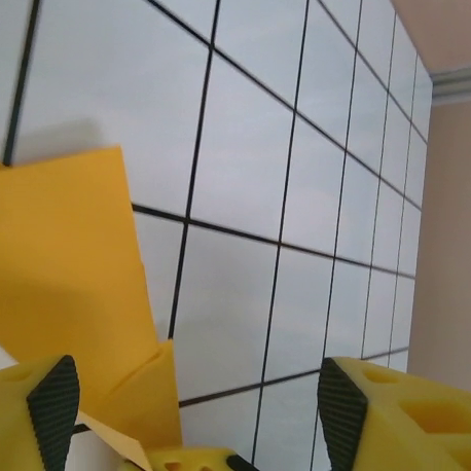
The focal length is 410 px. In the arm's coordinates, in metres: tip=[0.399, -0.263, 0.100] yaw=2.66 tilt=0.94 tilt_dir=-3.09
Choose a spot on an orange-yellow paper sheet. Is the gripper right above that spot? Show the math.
Orange-yellow paper sheet: pixel (31, 244)
Spot straight below the gripper: (16, 312)
Offset right in the image ≈ 0.005 m
Offset up in the image ≈ 0.025 m
Image right, in the arm's axes = (cos(yaw), sin(yaw)) = (cos(2.66), sin(2.66)) = (-0.886, 0.463)
Image up, in the arm's axes = (-sin(yaw), cos(yaw)) = (-0.463, -0.886)
Move = offset right × image right + offset up × image up = 0.005 × (-0.886, 0.463) + 0.025 × (-0.463, -0.886) = (-0.016, -0.020) m
Goal = tip + move = (0.399, -0.263) + (-0.016, -0.020) = (0.383, -0.283) m
Length of the move = √((-0.016)² + (-0.020)²) = 0.026 m
Lined up (within 0.02 m)? 0.026 ≥ 0.02, so no
